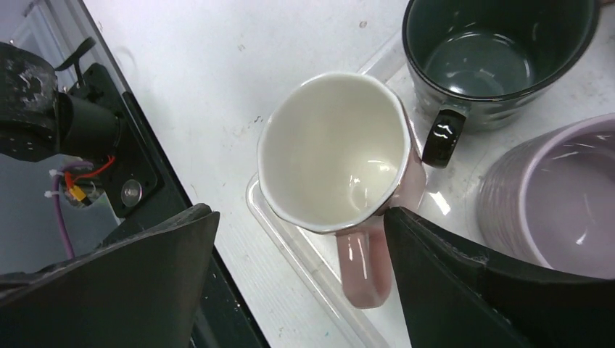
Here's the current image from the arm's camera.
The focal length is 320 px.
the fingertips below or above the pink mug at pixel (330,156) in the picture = below
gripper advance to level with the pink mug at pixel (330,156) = 0.053 m
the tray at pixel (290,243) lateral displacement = 0.010 m to the left
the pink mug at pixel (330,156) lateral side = right
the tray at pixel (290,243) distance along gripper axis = 0.050 m
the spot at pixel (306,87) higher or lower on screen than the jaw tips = higher
